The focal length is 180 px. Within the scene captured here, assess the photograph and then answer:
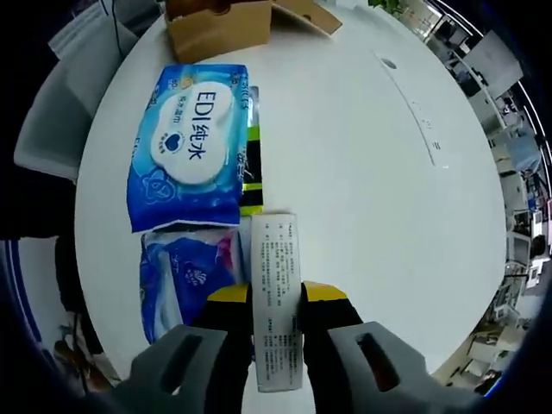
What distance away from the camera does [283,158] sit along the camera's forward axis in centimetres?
18.2

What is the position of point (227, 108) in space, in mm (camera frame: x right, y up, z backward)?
(-46, 89, -147)

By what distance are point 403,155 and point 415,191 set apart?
51 mm

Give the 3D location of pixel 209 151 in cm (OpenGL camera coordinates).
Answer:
(-5.6, 4.4, -13.8)

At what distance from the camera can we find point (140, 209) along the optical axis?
0.394 ft

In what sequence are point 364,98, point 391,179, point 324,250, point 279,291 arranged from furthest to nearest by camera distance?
point 364,98 → point 391,179 → point 324,250 → point 279,291

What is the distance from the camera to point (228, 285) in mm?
115

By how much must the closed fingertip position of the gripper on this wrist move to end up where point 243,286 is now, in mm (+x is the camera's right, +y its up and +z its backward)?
(-31, 7, 30)

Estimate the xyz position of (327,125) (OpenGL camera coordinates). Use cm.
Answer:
(6.0, 9.3, -19.5)

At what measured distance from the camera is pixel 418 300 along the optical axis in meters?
0.166

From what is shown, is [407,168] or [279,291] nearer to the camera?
[279,291]

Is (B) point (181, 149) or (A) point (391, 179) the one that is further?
(A) point (391, 179)

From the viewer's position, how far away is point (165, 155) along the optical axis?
13.0 cm

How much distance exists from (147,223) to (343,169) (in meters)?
0.196

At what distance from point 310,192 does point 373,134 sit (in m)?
0.125

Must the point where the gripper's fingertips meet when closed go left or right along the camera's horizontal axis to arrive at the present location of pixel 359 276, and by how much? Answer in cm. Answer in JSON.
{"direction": "right", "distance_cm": 7.5}

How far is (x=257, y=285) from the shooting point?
0.094 metres

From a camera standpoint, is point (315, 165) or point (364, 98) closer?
point (315, 165)

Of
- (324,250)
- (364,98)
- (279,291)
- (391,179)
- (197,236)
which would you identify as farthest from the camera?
(364,98)

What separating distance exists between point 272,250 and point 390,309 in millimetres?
183

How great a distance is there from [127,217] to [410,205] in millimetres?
343

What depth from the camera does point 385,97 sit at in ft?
0.721

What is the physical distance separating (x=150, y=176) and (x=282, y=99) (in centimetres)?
17.0

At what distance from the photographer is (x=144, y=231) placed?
0.118 metres

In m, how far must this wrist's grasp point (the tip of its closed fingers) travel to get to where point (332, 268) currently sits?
0.059

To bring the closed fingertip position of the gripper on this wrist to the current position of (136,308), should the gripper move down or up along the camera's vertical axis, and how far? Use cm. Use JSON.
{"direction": "down", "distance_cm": 6.4}

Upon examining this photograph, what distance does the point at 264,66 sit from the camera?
207mm
